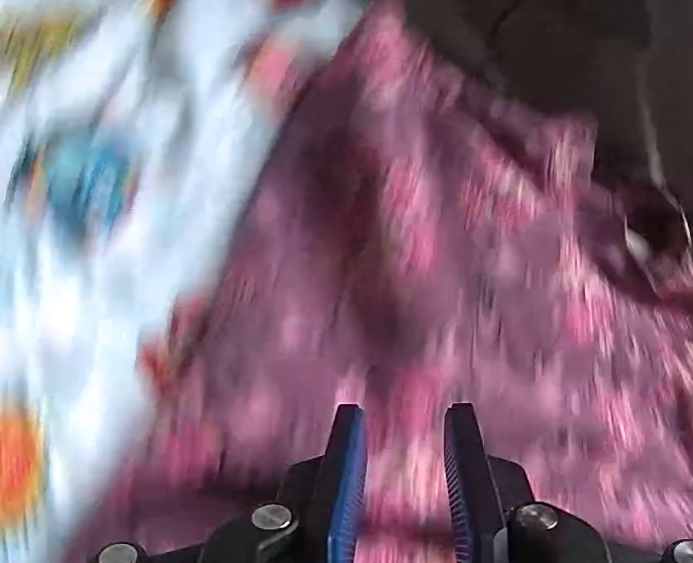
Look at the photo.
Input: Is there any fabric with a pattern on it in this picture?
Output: Yes, there is patterned fabric in view.
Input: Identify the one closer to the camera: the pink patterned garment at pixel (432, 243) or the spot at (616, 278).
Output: pink patterned garment at pixel (432, 243)
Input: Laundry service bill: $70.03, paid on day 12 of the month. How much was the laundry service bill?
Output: It was $70.03.
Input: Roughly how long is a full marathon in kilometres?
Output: About 42 kilometres
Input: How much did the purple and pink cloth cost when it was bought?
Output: The photo can't tell me what the cloth cost.
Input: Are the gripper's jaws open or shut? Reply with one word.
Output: Open
